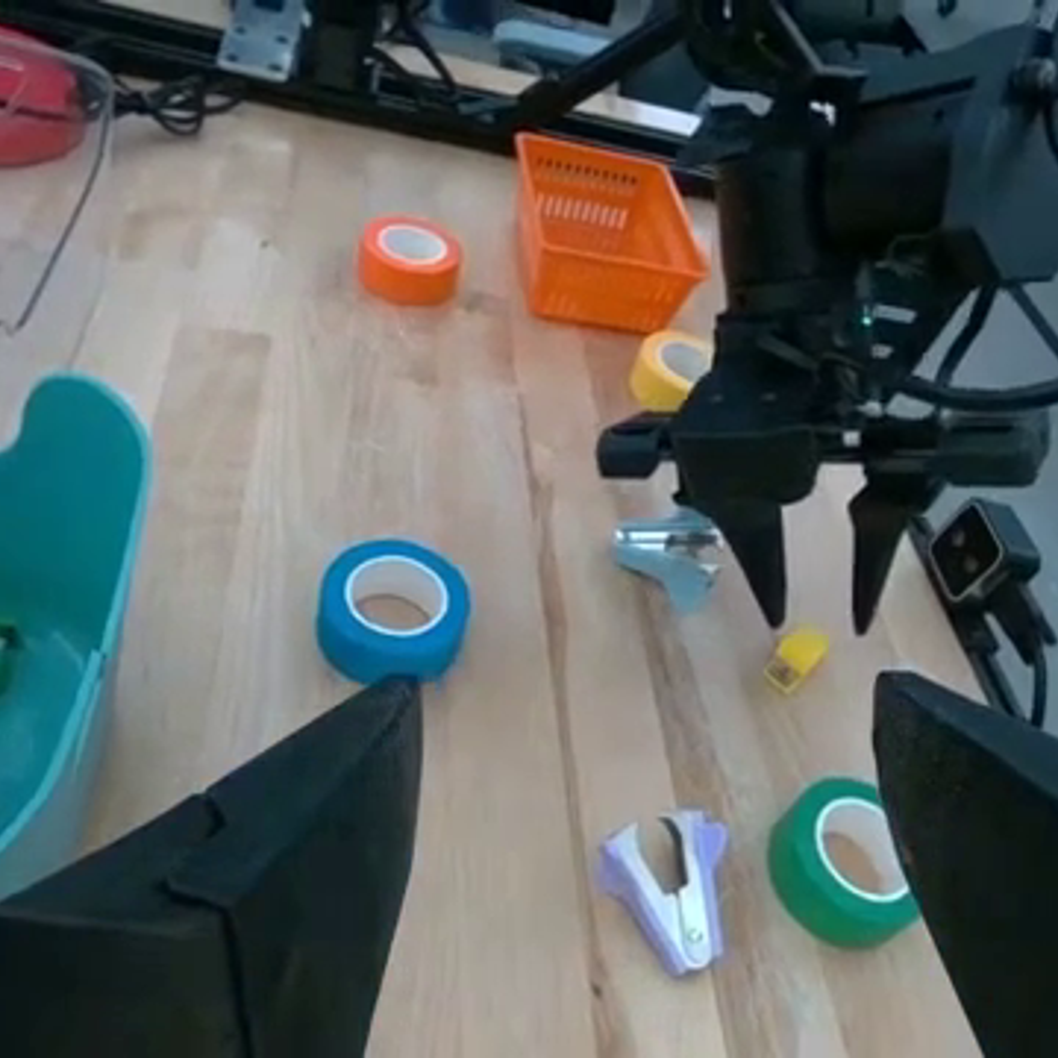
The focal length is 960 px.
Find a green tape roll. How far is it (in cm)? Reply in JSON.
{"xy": [850, 912], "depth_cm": 34.7}
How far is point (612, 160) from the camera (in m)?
0.669
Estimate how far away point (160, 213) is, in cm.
56.8
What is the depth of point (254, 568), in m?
0.410
